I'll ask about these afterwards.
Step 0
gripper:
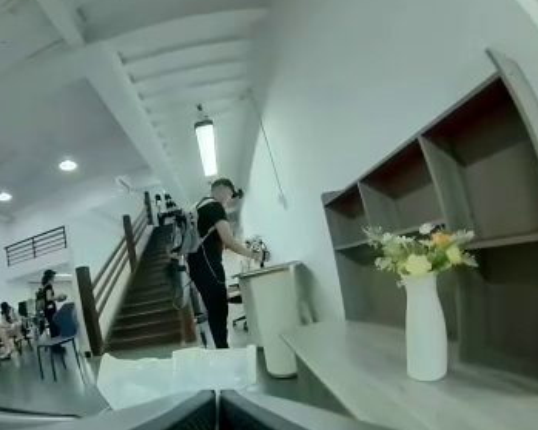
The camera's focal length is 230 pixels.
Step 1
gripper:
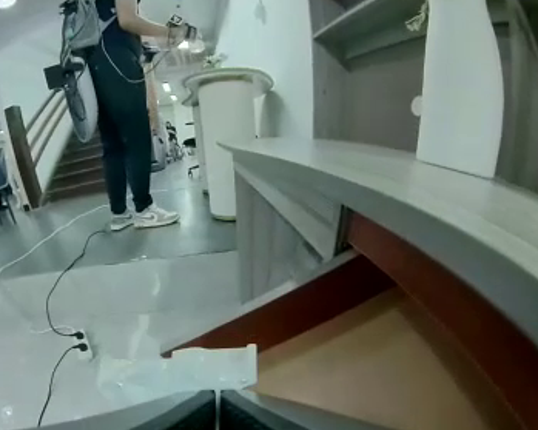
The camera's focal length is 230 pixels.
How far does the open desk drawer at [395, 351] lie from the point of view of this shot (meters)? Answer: 0.15 meters.
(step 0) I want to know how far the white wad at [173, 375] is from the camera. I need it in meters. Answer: 0.09 meters.
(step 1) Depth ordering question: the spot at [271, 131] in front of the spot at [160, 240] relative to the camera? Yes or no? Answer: No.
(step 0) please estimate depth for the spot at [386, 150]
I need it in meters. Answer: 0.87 meters.
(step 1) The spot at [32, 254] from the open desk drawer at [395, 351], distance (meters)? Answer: 1.61 meters.
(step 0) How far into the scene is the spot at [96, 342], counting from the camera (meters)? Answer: 2.19 meters.
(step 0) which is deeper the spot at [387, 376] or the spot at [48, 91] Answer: The spot at [48, 91].
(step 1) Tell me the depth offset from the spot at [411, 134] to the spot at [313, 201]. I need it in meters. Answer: -0.34 meters.
